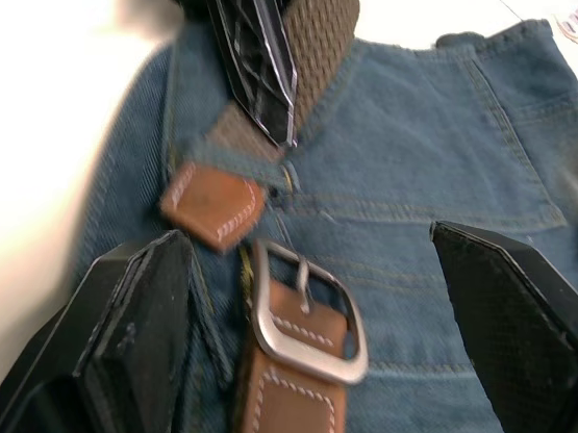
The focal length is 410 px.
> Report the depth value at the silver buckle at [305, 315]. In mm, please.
About 127 millimeters.
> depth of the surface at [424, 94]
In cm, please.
Looks like 28.2 centimeters.
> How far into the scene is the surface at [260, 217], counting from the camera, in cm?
The depth is 15.3 centimeters.
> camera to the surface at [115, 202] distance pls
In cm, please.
Close to 13.5 centimeters.
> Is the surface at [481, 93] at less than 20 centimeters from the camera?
Nope
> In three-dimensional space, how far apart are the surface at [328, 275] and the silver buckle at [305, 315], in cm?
2.5 centimeters
